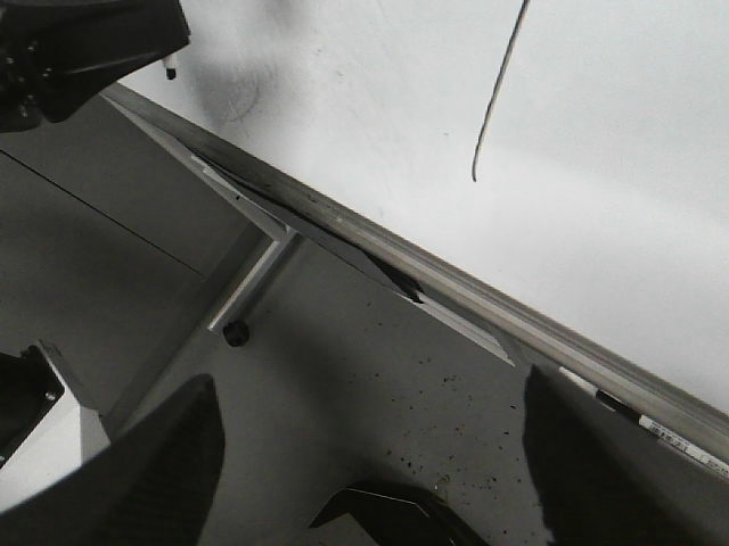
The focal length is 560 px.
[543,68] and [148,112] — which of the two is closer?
[543,68]

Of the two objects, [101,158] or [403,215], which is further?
[101,158]

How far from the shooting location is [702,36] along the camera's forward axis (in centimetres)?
18.1

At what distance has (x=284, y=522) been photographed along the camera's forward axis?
3.818 ft

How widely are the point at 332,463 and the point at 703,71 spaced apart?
1121 mm

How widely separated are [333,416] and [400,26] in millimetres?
1058

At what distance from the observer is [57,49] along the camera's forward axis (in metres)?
0.247

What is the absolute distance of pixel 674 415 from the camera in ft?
0.771

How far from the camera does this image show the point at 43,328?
45.00 inches

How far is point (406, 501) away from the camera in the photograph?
0.972m

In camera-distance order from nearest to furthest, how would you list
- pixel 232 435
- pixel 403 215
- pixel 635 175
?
pixel 635 175, pixel 403 215, pixel 232 435

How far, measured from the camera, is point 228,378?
1.371 metres

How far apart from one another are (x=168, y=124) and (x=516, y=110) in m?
0.338

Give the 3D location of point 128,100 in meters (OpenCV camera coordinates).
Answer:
(-0.222, -0.148, 0.519)

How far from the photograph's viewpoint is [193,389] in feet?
0.342

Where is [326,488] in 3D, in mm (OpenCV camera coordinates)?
(-88, 470, 1158)

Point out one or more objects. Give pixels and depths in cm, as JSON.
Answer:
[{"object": "downstroke", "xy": [496, 92], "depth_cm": 24.3}, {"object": "strip", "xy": [478, 296], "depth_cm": 29.0}]

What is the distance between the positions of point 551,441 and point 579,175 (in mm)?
155
